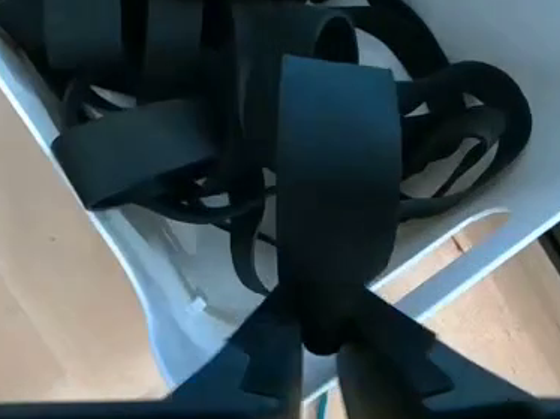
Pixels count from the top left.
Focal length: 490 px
In this image, the white basket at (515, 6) sits on the gripper's right.
The axial distance from the jaws to the white basket is 0.05 metres.
